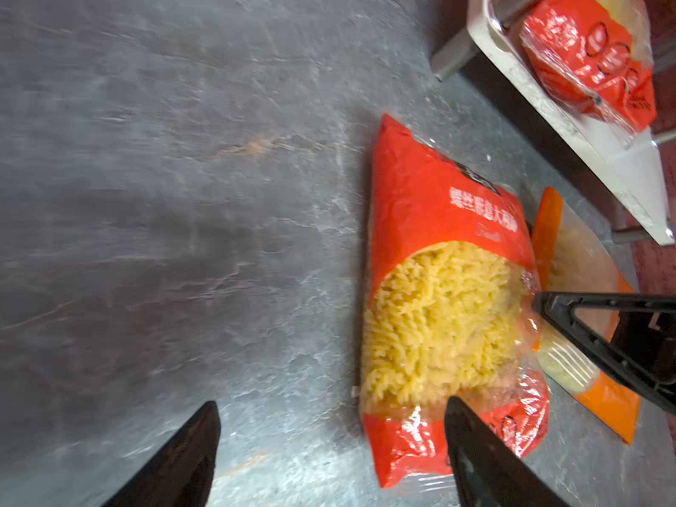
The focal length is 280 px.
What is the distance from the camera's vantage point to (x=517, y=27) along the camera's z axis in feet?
0.800

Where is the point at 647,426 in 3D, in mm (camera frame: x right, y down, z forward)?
(473, 246, 445)

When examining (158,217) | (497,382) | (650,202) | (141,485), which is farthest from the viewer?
(650,202)

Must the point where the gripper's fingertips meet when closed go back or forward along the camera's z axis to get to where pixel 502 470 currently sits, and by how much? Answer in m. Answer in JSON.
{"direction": "back", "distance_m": 0.029}

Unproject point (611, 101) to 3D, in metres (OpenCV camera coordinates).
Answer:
(0.243, -0.127, 0.257)

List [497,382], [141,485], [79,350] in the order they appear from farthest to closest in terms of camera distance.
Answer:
[497,382]
[79,350]
[141,485]

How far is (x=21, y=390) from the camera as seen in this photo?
11.1cm

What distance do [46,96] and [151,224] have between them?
7.0cm

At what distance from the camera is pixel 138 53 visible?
0.153 m

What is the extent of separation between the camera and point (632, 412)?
14.18 inches

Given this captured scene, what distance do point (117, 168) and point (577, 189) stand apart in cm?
58.6

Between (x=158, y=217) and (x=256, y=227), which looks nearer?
(x=158, y=217)

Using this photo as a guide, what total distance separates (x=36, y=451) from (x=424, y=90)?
35.2 cm

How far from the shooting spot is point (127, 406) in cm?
12.7

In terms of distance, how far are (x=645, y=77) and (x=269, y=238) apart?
14.57 inches

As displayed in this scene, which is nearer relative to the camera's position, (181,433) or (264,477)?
(181,433)

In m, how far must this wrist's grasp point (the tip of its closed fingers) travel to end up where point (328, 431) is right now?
0.096

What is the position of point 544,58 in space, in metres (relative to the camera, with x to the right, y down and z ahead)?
(0.174, -0.153, 0.242)

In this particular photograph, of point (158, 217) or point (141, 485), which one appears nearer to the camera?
point (141, 485)

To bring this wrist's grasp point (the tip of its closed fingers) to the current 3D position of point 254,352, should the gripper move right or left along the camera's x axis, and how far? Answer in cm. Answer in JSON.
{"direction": "left", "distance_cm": 4.4}

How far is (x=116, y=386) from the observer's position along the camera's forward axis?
0.126 m

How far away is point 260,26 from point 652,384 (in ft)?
1.071

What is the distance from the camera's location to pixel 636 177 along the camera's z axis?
402 mm

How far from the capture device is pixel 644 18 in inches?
11.06

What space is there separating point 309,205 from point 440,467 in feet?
0.554

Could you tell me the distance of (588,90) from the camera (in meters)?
0.250

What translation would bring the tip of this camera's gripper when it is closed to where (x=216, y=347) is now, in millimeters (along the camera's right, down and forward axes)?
(-62, -4, 55)
